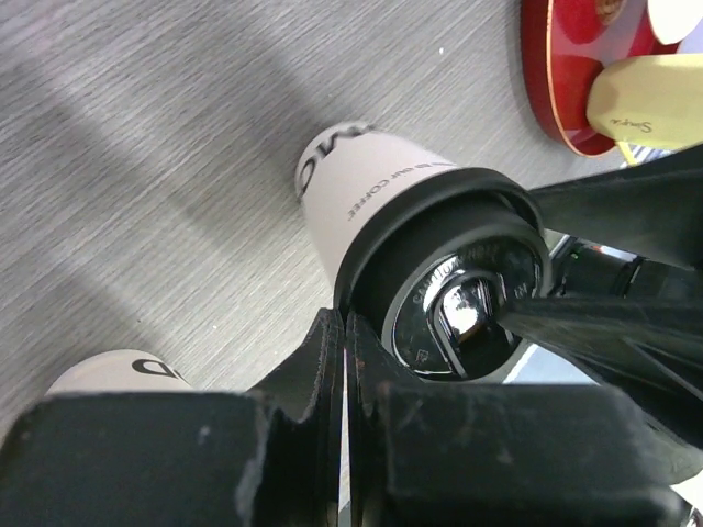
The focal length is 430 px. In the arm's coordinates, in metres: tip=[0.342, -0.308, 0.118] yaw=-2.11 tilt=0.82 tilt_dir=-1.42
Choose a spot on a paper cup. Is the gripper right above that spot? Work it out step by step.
Paper cup: at (123, 370)
Where the gripper would land: (218, 242)
Error right in the picture: about -0.058 m
Error up in the picture: about -0.041 m
Picture right, in the arm's axes = (cos(yaw), sin(yaw)) = (cos(-2.11), sin(-2.11)) = (-0.513, -0.858)
Picture up, in the arm's axes = (-sin(yaw), cos(yaw)) = (0.858, -0.513)
Move = error right * picture right + error up * picture up = -0.058 * (-0.513, -0.858) + (-0.041) * (0.858, -0.513) = (-0.005, 0.071) m
New position = tip + move = (0.342, -0.308) + (-0.005, 0.071) = (0.337, -0.237) m
Distance to move = sqrt((-0.005)^2 + 0.071^2) = 0.071 m
Lined up (within 0.02 m)? 0.071 >= 0.02, so no
